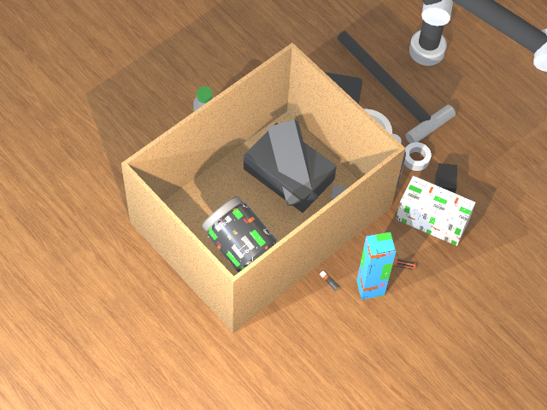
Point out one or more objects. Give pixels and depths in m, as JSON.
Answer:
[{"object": "box", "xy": [375, 265], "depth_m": 2.157}]

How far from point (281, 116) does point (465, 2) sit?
426 millimetres

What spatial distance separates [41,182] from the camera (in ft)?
7.80

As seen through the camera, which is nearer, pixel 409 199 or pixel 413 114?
pixel 409 199

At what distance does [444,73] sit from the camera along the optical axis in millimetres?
2529

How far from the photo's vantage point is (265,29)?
2568 mm

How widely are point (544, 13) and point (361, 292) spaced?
2.562ft

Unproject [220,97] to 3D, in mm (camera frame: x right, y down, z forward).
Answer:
(-96, -193, 2221)

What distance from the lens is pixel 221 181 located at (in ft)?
7.83

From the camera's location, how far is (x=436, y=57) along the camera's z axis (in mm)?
2512

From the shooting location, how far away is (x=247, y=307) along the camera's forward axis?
2.19 m

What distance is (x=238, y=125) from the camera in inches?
92.81

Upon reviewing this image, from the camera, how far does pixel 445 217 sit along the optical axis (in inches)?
89.87

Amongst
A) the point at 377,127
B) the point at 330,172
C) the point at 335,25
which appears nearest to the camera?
the point at 377,127

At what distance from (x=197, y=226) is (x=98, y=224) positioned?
0.615 ft

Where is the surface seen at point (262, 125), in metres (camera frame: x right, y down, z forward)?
(-0.021, -0.157, 2.435)

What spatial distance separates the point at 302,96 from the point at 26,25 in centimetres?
61.7
